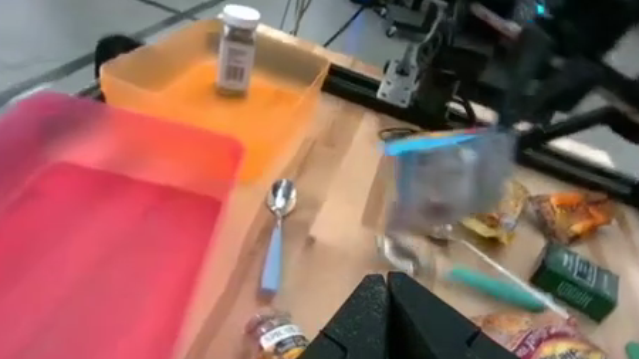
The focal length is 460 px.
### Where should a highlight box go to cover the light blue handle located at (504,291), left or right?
Right.

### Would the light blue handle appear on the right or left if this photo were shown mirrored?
Left.

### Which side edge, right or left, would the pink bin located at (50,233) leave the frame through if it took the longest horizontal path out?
Right.

